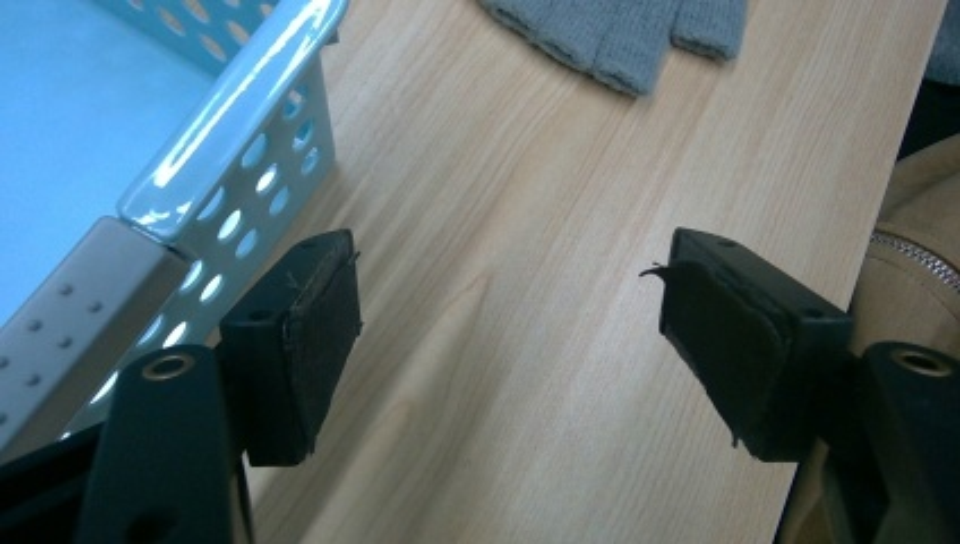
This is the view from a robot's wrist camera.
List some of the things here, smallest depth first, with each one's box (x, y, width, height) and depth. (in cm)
- blue plastic basket: [0, 0, 346, 453]; 14.7 cm
- gray knit glove: [480, 0, 265, 95]; 18.7 cm
- brown bag with zipper: [779, 136, 181, 408]; 20.2 cm

